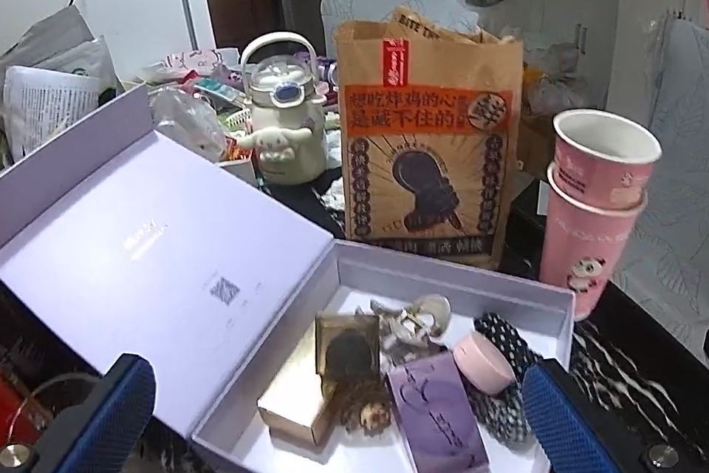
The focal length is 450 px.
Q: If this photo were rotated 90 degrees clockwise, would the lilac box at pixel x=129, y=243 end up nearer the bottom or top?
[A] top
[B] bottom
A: A
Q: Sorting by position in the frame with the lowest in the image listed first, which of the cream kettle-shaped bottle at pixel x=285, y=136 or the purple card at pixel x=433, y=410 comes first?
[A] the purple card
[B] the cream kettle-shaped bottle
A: A
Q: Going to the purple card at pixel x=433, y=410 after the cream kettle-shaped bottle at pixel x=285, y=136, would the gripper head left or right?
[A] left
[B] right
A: B
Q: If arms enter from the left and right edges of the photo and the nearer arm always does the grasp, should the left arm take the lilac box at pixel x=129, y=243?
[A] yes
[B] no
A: A
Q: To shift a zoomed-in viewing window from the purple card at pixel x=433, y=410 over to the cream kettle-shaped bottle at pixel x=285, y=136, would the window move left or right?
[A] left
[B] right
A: A
